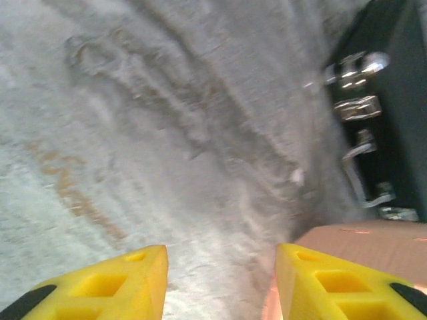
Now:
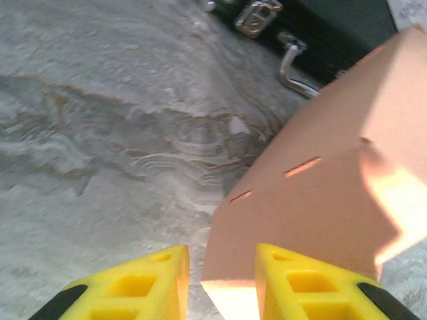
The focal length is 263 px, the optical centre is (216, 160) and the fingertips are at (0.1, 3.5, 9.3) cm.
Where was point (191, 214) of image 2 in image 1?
[240, 218]
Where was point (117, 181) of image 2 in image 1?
[214, 165]
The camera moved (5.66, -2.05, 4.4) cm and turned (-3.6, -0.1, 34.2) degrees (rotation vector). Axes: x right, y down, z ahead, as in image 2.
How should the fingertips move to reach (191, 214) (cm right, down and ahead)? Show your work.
Match in image 1: (240, 218)
Lens distortion: small
Corrected for the turn = (240, 218) rotated by (3.6, 0.1, -34.2) degrees = (264, 179)
Shift in x = 264 − 191 = 73 px
Pixels from centre = 264 − 216 = 48 px
Depth = (focal length × move right − pixels from centre × move ahead) / shift = (263 × 5.66 − 48 × 4.4) / 73 = (1488.58 − 211.2) / 73 = 1277.38 / 73 = 17.5 cm
Right of the camera = (x − centre x) × depth / focal length = (191 − 216) × 17.5 / 263 = -1.7 cm
Down from the camera = (y − centre y) × depth / focal length = (214 − 160) × 17.5 / 263 = 3.6 cm
From the fingertips = (right, down, depth) − fingertips = (-1.7, 3.6, 17.5) − (0.1, 3.5, 9.3) = (-1.8, 0.1, 8.2) cm
Is that point where the fingertips would close? no
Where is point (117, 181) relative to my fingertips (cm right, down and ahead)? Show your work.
Match in image 1: (214, 165)
Lens distortion: small
Corrected for the turn = (214, 165) rotated by (3.6, 0.1, -34.2) degrees = (213, 150)
Shift in x = 213 − 117 = 96 px
Pixels from centre = 213 − 216 = -3 px
Depth = (focal length × move right − pixels from centre × move ahead) / shift = (263 × 5.66 − (-3) × 4.4) / 96 = (1488.58 − (-13.2)) / 96 = 1501.78 / 96 = 15.6 cm
Right of the camera = (x − centre x) × depth / focal length = (117 − 216) × 15.6 / 263 = -5.9 cm
Down from the camera = (y − centre y) × depth / focal length = (181 − 160) × 15.6 / 263 = 1.2 cm
From the fingertips = (right, down, depth) − fingertips = (-5.9, 1.2, 15.6) − (0.1, 3.5, 9.3) = (-6.0, -2.3, 6.3) cm
Is that point where the fingertips would close? no
